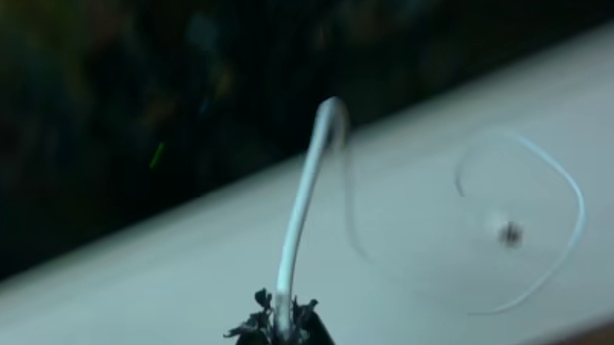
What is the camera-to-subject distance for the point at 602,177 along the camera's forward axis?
24.65 inches

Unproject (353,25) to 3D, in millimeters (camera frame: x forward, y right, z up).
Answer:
(664, 60, 195)

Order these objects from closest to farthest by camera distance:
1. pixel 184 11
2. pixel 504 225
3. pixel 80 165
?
pixel 504 225 → pixel 184 11 → pixel 80 165

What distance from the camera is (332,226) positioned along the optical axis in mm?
613

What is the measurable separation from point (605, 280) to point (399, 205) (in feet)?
1.035

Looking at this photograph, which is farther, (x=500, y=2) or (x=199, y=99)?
(x=199, y=99)

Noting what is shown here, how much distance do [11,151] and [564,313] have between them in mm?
846

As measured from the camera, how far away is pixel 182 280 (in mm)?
622

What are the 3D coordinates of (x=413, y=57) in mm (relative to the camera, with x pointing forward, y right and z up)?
(677, 140, 154)

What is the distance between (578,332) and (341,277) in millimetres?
355

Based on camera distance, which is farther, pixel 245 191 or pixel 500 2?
pixel 500 2

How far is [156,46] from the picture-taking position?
27.74 inches

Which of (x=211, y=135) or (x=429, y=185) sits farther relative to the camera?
(x=211, y=135)

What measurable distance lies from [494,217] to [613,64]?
0.214m

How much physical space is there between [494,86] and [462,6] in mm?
131

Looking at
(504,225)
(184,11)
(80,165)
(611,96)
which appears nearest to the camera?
(611,96)

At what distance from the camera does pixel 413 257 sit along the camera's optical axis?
0.641 meters

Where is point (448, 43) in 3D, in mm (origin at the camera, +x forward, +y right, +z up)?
(671, 185, 170)

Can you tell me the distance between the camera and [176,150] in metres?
0.762

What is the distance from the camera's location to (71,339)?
63.7 cm

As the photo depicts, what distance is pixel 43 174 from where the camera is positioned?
75.4 centimetres

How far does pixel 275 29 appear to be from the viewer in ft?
2.272

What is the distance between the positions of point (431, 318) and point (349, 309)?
0.379ft
